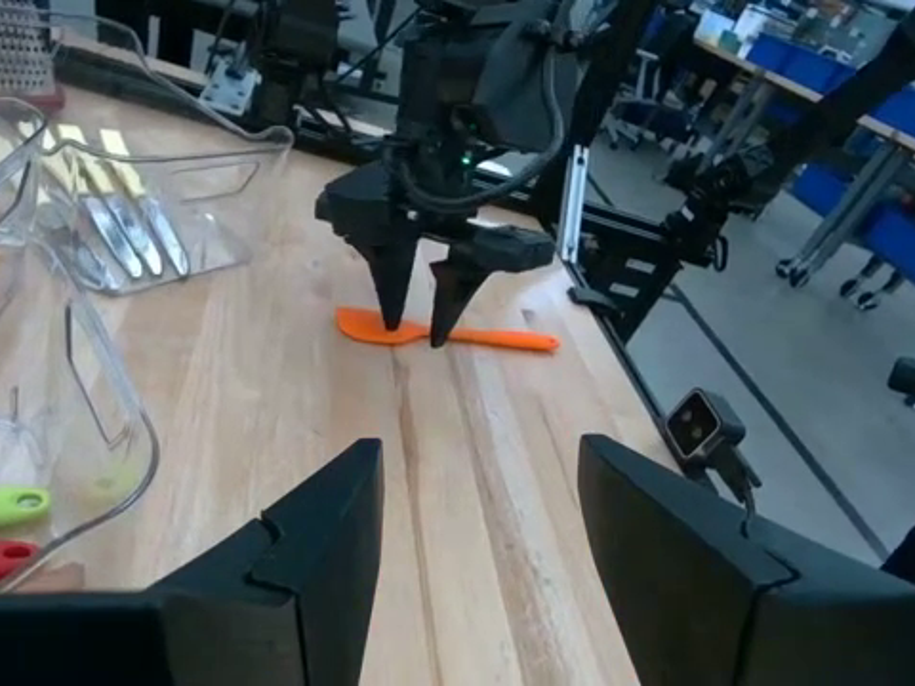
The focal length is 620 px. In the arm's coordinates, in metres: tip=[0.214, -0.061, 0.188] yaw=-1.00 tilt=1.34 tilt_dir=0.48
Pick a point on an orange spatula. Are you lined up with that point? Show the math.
Orange spatula: at (361, 322)
Where the gripper would land if lowered vertically: below the picture
Gap right in the picture ≈ 0.008 m
Gap up in the picture ≈ 0.330 m
Picture right, in the arm's axes = (cos(yaw), sin(yaw)) = (cos(-1.00), sin(-1.00)) = (0.540, -0.841)
Picture up, in the arm's axes = (-sin(yaw), cos(yaw)) = (0.841, 0.540)
Move = gap right · picture right + gap up · picture up = 0.008 · (0.540, -0.841) + 0.330 · (0.841, 0.540) = (0.282, 0.171) m
Goal = tip + move = (0.214, -0.061) + (0.282, 0.171) = (0.496, 0.110) m
Distance to move = √(0.282² + 0.171²) = 0.330 m
Lined up (within 0.02 m)? 0.330 ≥ 0.02, so no
